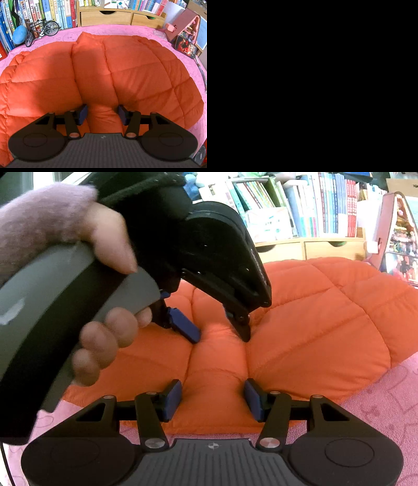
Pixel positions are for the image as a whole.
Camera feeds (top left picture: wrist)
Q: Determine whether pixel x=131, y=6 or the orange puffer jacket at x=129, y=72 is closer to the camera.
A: The orange puffer jacket at x=129, y=72.
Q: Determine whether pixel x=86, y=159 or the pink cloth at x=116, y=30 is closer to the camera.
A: Pixel x=86, y=159.
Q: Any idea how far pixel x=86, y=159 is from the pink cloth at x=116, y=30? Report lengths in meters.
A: ~0.42 m.
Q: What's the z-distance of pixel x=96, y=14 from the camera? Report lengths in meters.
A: ~0.31 m.
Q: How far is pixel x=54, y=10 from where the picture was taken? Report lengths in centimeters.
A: ~27 cm.
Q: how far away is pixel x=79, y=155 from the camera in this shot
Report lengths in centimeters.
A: ~4 cm.
